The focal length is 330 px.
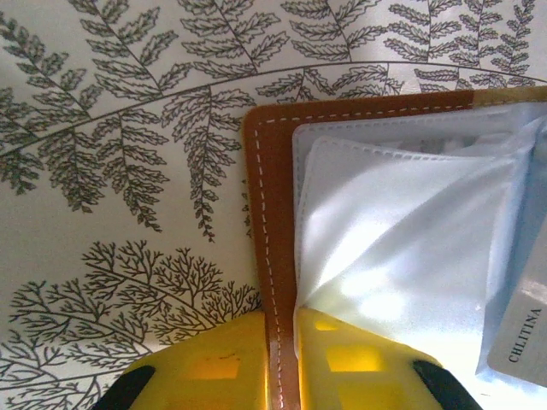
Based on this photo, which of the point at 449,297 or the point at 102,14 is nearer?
the point at 102,14

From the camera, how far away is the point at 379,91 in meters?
0.088

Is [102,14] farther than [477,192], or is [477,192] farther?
[477,192]

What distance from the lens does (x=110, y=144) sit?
68 millimetres

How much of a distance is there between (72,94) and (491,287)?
0.419ft

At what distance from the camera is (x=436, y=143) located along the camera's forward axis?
9.0 centimetres

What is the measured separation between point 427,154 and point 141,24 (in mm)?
74

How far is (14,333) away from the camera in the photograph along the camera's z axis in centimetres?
7.2

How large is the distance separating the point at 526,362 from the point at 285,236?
0.090 metres

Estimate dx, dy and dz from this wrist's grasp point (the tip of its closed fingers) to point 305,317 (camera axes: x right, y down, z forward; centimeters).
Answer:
(0.6, -0.6, -0.9)

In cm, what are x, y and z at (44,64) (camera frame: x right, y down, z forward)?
(-4.3, -2.6, 6.1)

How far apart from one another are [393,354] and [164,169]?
6.2cm

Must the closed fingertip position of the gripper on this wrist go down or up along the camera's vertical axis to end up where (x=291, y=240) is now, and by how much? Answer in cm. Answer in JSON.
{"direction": "up", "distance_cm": 2.5}

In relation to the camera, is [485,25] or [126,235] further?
[485,25]

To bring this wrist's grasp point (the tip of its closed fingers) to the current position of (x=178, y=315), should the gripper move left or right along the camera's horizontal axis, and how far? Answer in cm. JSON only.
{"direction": "left", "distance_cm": 2.7}

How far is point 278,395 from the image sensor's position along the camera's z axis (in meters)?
0.100

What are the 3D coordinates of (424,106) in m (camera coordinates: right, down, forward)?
(0.040, -0.027, 0.089)

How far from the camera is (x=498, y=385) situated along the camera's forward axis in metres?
0.127

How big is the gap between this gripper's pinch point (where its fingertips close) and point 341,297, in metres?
0.019

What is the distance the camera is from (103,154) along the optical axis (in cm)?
6.8

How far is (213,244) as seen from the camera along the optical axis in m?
0.083

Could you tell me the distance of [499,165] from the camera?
0.095m

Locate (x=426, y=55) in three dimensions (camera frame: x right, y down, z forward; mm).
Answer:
(41, -41, 91)
